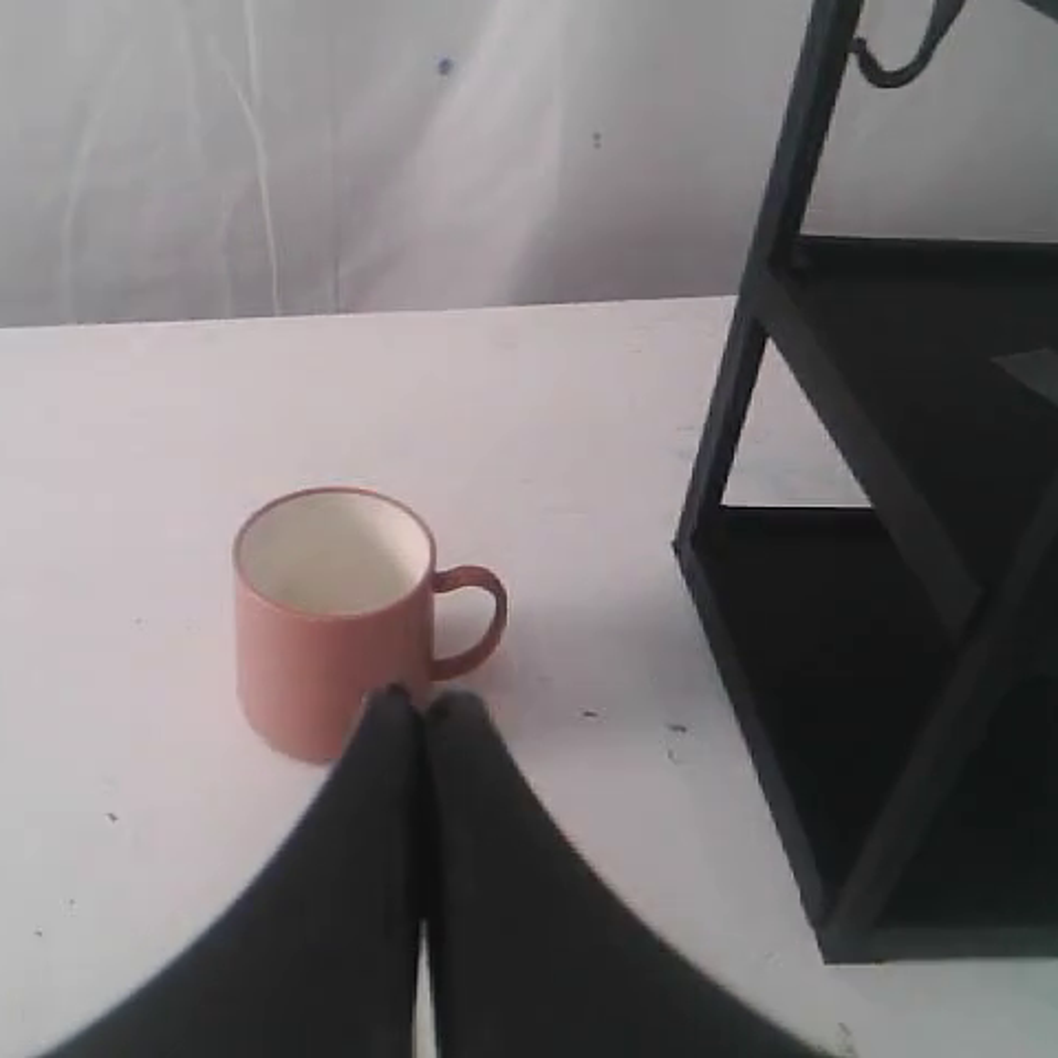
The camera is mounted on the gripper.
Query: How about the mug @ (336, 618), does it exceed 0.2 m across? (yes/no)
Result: No.
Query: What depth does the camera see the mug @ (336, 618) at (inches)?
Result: 15.8 in.
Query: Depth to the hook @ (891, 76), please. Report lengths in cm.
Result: 35.4 cm.
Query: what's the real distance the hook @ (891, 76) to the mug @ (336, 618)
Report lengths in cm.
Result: 26.2 cm.
